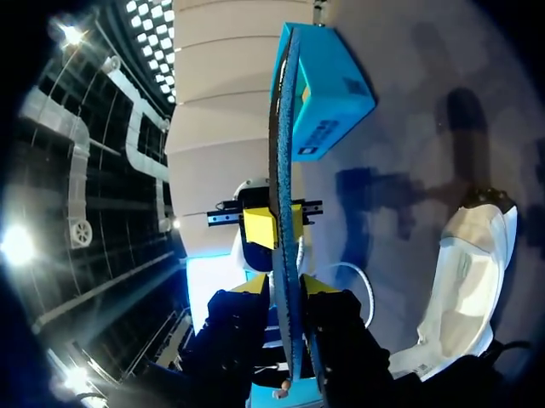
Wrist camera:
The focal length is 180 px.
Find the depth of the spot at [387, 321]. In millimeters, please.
309 mm

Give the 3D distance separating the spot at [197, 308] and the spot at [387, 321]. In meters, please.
1.746 m

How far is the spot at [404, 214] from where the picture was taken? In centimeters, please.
26.9 cm

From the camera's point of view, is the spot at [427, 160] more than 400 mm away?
no

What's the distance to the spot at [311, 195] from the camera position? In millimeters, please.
766 mm

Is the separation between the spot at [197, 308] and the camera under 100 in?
yes

